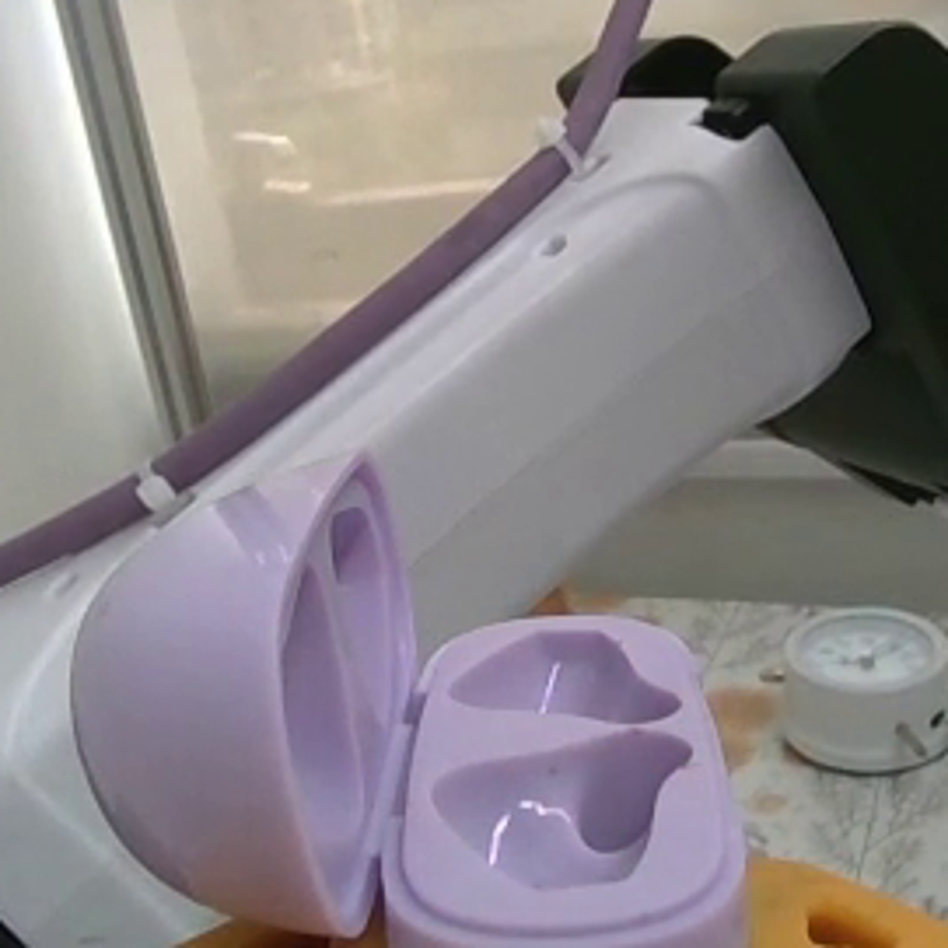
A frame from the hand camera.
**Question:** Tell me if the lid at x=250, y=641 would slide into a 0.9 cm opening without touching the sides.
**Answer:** nope

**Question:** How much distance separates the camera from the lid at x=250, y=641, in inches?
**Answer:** 2.8 in or so.

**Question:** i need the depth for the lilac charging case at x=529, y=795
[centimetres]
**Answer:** Looks like 8.5 cm.

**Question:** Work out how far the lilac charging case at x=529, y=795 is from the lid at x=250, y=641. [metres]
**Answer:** Roughly 0.022 m in a straight line.

